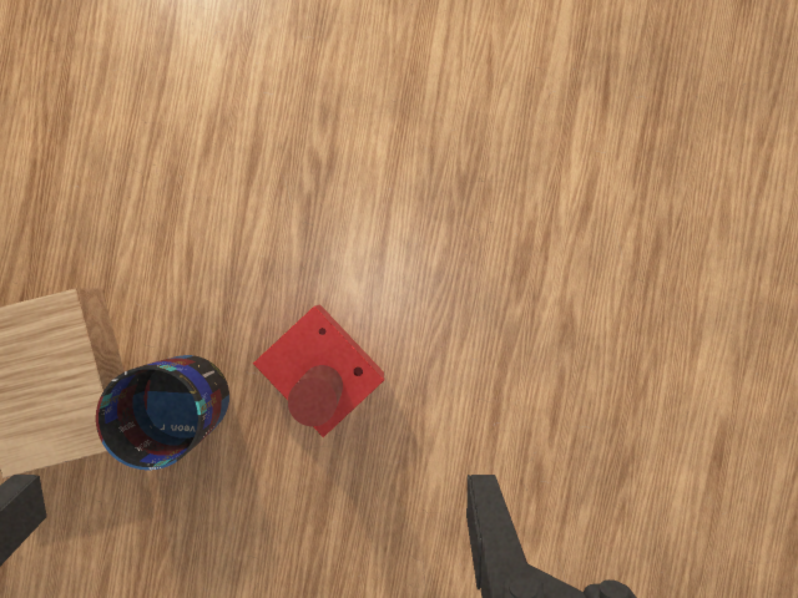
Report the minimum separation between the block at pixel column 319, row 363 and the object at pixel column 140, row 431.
approximately 3.2 centimetres
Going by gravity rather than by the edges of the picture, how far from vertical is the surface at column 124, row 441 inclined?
approximately 0 degrees
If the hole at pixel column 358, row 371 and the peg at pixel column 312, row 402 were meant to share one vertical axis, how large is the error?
approximately 2.6 centimetres
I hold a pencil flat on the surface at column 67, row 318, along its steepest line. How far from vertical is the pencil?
approximately 90 degrees
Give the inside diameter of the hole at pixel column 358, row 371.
approximately 0.6 centimetres
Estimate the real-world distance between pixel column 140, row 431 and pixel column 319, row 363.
approximately 13.4 centimetres
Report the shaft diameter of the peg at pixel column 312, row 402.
approximately 2.8 centimetres
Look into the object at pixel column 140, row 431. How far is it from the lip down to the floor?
approximately 7.2 centimetres
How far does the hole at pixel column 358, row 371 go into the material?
approximately 1.1 centimetres
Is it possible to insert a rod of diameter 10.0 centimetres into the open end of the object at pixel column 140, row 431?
no
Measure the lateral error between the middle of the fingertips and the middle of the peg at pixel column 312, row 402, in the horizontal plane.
approximately 1.8 centimetres
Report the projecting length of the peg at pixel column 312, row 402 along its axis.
approximately 6.0 centimetres
